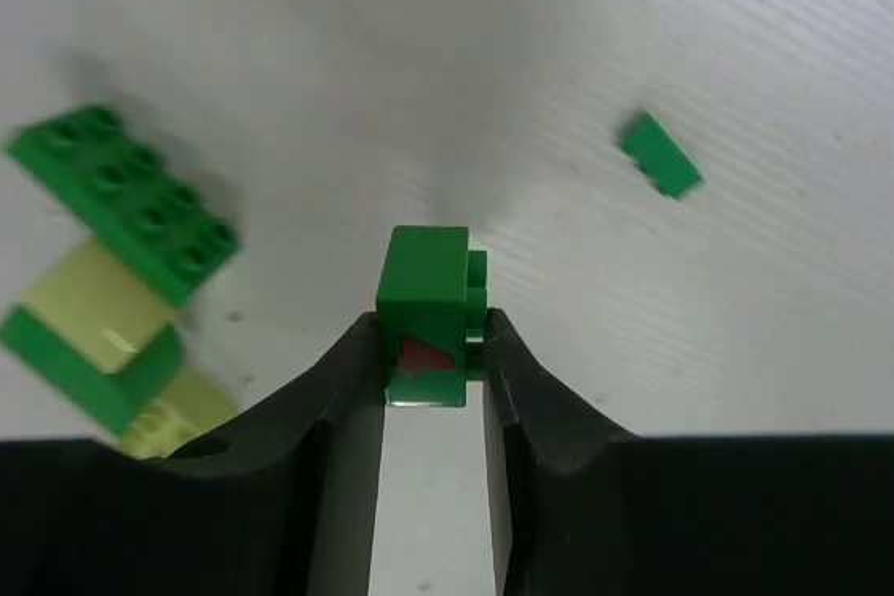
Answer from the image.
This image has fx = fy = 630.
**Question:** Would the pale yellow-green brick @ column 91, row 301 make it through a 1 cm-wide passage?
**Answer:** No.

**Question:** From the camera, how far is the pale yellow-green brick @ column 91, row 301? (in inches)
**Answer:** The range from the camera to the pale yellow-green brick @ column 91, row 301 is 6.8 in.

